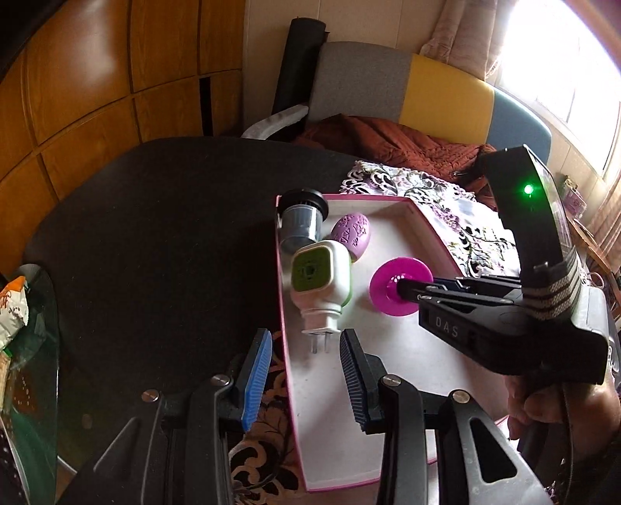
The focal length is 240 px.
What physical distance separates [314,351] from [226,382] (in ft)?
0.395

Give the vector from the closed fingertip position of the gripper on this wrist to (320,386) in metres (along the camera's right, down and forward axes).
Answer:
(0.012, 0.053, 0.037)

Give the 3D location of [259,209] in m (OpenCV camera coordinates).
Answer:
(-0.062, -0.084, 0.312)

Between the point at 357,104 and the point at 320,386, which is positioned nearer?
the point at 320,386

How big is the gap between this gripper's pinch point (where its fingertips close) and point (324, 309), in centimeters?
4.8

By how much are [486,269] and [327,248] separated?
0.834 feet

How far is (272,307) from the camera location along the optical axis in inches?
8.47

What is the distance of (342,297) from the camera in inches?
7.08

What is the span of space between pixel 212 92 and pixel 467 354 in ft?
4.125

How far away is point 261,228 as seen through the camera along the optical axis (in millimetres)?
286

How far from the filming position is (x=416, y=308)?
7.34 inches

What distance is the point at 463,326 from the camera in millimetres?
92

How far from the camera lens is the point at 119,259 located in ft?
0.789

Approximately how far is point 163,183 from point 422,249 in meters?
0.432

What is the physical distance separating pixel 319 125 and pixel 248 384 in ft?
2.968

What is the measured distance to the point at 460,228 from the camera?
329 millimetres

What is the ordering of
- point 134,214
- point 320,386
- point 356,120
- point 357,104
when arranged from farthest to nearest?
point 357,104
point 356,120
point 134,214
point 320,386

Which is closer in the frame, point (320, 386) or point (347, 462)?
point (347, 462)

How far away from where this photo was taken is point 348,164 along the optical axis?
1.387 ft

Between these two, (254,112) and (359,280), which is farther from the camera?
(254,112)

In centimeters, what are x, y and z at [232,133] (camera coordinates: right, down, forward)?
(-41.2, -78.0, 114.4)

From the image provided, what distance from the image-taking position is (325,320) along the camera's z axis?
0.176 metres

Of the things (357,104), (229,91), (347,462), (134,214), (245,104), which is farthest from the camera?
(245,104)

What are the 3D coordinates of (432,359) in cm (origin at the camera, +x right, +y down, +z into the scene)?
(11.6, 8.0, 18.4)

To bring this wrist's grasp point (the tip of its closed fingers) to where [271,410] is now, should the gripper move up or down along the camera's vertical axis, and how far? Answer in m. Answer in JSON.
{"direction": "down", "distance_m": 0.068}

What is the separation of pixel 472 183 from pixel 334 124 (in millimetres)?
508

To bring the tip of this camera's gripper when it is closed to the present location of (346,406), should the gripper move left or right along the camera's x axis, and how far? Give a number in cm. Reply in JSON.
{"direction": "right", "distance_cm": 3.2}
